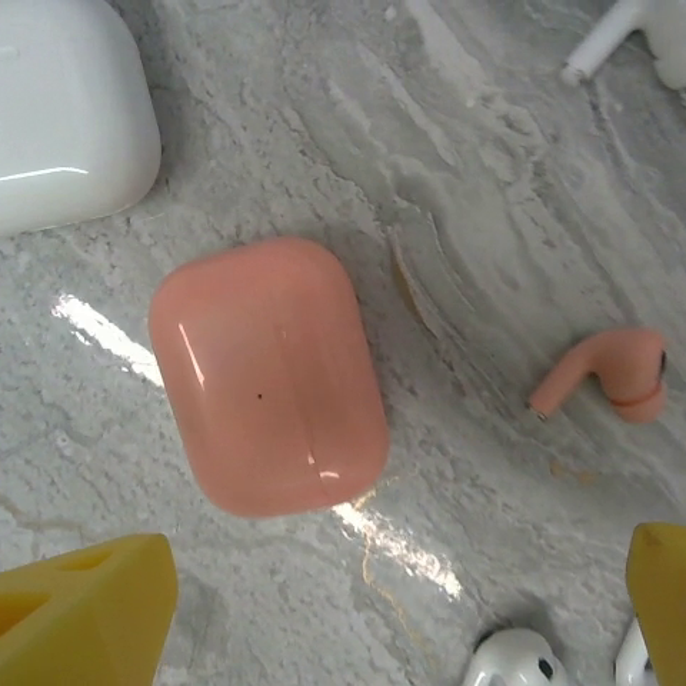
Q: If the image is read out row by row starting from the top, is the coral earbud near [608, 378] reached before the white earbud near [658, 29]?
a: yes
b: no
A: b
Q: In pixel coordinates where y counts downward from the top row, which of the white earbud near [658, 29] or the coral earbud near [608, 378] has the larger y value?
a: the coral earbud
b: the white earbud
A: a
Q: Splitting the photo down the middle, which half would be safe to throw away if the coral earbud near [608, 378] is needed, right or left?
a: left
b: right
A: a
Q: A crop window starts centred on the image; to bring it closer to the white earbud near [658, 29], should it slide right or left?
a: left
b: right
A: b
